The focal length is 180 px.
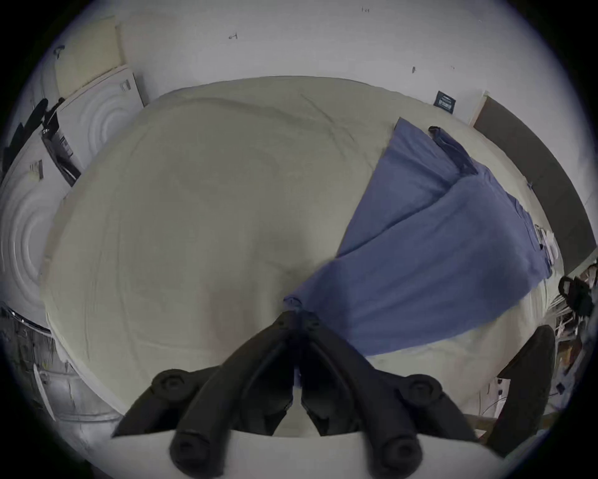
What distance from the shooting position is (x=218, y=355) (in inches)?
4.19

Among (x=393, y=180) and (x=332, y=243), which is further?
(x=393, y=180)

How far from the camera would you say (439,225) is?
186mm

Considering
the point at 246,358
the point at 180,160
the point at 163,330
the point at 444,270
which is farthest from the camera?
the point at 180,160

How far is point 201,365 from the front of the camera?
0.101 meters

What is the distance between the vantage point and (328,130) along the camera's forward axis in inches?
10.27

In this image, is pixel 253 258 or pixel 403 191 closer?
pixel 253 258

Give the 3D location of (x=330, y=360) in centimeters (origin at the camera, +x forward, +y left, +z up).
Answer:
(6.3, -1.3, -5.0)

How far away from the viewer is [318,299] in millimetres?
143

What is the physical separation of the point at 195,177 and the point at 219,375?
0.223 m

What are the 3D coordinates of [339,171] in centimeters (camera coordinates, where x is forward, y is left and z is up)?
(20.5, -4.9, 8.5)

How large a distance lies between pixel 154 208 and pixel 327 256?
0.211 m

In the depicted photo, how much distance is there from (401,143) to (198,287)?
34.8cm

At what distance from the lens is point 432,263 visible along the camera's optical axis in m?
0.169

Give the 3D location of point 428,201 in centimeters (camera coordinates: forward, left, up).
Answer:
(19.0, -17.1, 5.1)

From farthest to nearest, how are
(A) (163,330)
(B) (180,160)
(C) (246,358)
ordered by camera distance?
(B) (180,160), (A) (163,330), (C) (246,358)

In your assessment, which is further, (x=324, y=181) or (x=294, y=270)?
(x=324, y=181)

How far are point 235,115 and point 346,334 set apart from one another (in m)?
0.409

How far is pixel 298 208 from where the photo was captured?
0.174m

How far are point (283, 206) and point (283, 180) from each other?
3.8 centimetres

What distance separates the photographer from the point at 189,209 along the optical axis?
169 mm

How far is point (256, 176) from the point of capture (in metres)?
0.194

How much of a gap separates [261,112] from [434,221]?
0.366 metres
